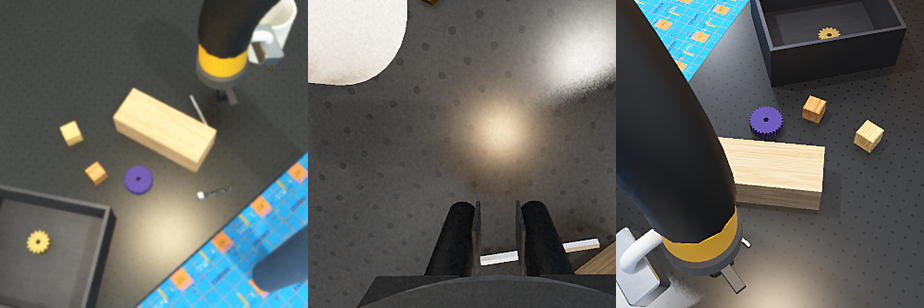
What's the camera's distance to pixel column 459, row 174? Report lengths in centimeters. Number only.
12.0
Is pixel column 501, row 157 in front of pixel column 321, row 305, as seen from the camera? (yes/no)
yes
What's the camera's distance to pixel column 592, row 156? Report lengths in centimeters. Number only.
10.4
